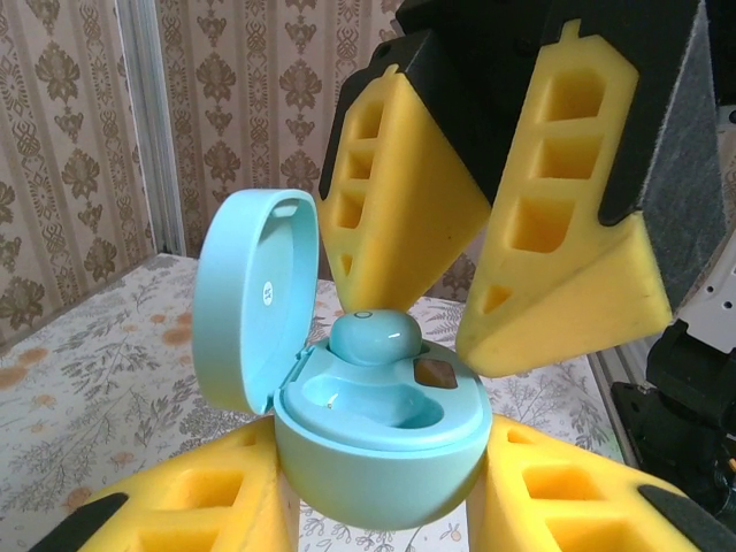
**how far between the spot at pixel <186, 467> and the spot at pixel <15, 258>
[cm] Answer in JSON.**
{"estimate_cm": 65.6}

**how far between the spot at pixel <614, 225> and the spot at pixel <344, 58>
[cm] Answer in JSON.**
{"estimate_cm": 66.6}

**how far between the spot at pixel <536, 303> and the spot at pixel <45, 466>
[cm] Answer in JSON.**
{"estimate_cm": 48.1}

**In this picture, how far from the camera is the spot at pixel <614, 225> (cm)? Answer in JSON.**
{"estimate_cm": 6.7}

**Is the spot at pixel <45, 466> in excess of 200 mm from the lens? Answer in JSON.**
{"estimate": true}

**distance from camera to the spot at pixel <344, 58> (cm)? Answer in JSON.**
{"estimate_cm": 65.0}

